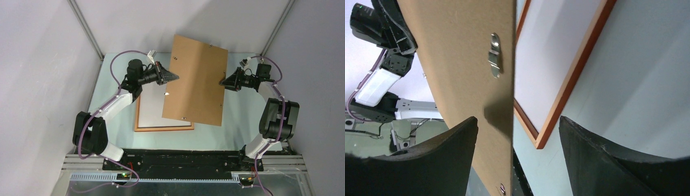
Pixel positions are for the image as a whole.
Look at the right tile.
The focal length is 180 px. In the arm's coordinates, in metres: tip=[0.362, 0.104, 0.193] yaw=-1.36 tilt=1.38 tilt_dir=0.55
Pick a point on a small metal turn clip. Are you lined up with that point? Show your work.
Small metal turn clip: at (495, 55)
Where the gripper would land if lowered straight down: (518, 118)
Offset right in the picture ≈ 0.051 m (measured in the arm's xy plane; from this camera angle, the point appears left of the landing spot)
Offset up in the picture ≈ 0.022 m
Picture right, in the arm's axes = (cos(yaw), sin(yaw)) = (cos(-1.36), sin(-1.36)) = (0.209, -0.978)
Picture up, in the arm's axes = (-sin(yaw), cos(yaw)) = (0.978, 0.209)
Move = offset right * picture right + offset up * picture up = 0.051 * (0.209, -0.978) + 0.022 * (0.978, 0.209) = (0.032, -0.045) m
Target = tip + move = (0.362, 0.104) + (0.032, -0.045) = (0.394, 0.059) m
Distance to move = sqrt(0.032^2 + (-0.045)^2) = 0.055 m
Lined up (within 0.02 m)? 0.055 >= 0.02, so no
